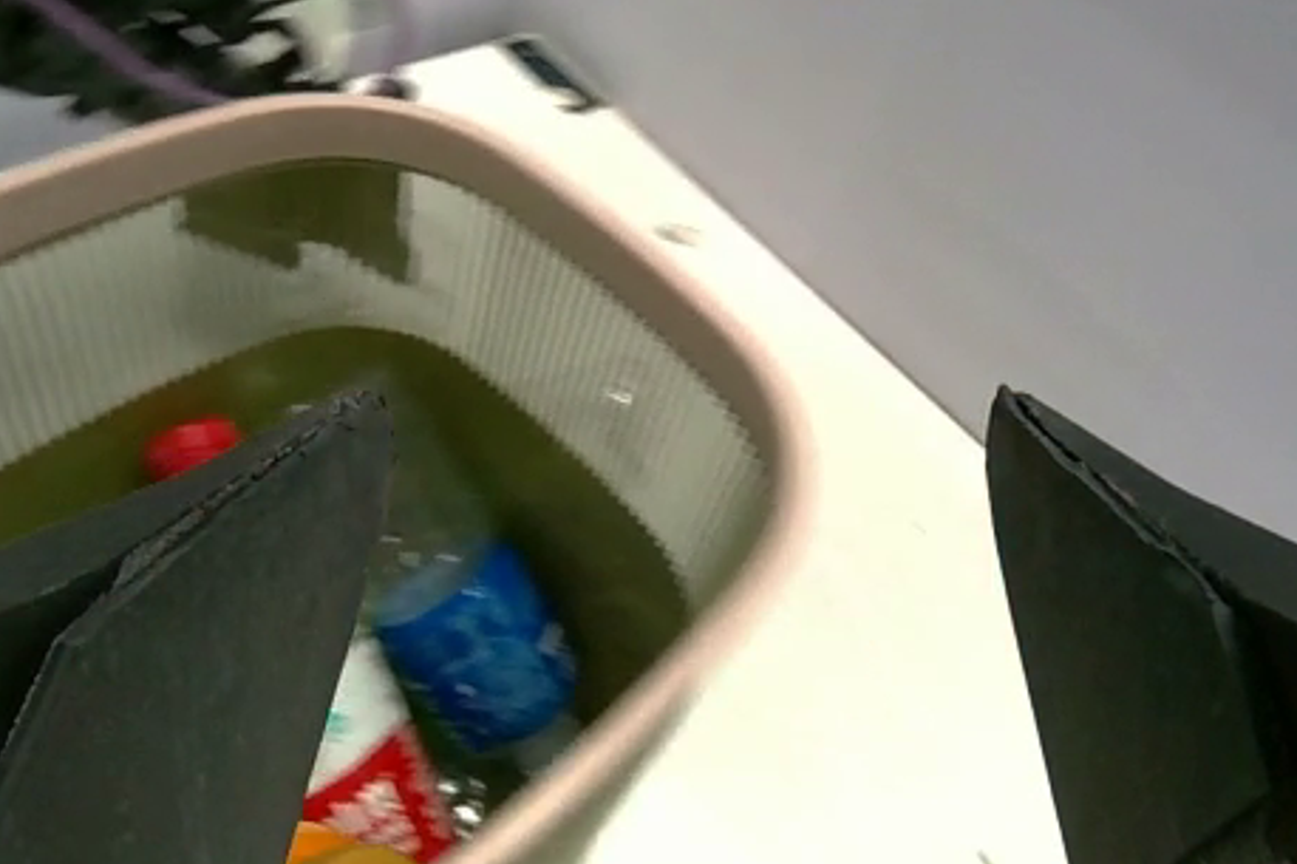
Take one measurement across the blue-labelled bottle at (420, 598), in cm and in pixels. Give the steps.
Physical span ≈ 6.3 cm
Edges: (372, 626), (510, 547)
Apparent span = √((510 - 372)² + (626 - 547)²) = 159 px
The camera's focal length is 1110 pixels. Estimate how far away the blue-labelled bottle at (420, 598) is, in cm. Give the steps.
Depth = focal length · physical span / apparent span = 1110 · 6.3 / 159 = 44.0 cm
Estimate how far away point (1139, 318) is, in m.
0.645
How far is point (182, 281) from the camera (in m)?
0.402
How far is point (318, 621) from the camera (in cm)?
12.4
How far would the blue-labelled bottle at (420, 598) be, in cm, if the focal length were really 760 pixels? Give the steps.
Depth = focal length · physical span / apparent span = 760 · 6.3 / 159 = 30.1 cm
